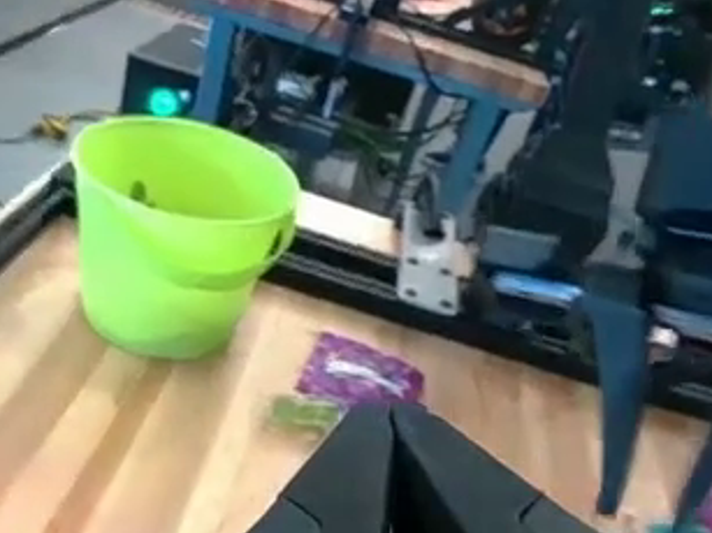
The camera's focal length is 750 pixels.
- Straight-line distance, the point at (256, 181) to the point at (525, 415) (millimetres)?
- approx 262 mm
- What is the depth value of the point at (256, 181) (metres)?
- About 0.539 m from the camera.
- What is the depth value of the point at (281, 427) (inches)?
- I'd say 18.6 in.
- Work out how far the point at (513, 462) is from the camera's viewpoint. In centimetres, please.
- About 51.1 cm.
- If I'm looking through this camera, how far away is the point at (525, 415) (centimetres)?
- Its depth is about 55.8 cm.
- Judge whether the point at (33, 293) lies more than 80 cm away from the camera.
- no
